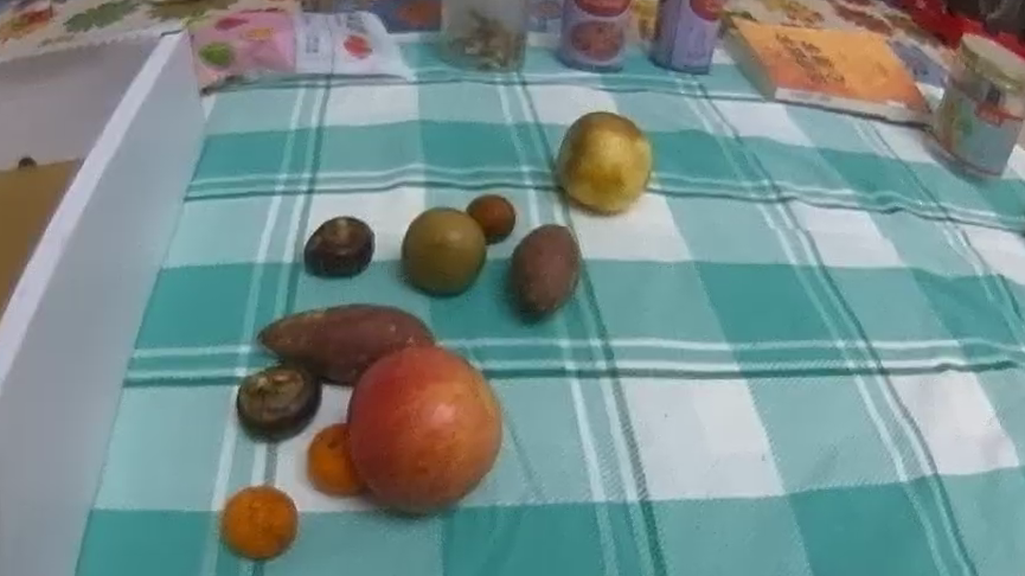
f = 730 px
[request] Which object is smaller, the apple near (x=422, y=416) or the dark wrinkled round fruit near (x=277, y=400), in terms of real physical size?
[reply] The dark wrinkled round fruit
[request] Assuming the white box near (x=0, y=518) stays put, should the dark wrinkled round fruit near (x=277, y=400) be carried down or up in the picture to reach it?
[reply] Down
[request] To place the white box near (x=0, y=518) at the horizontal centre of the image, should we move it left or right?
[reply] Right
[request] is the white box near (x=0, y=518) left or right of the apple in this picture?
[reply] Left
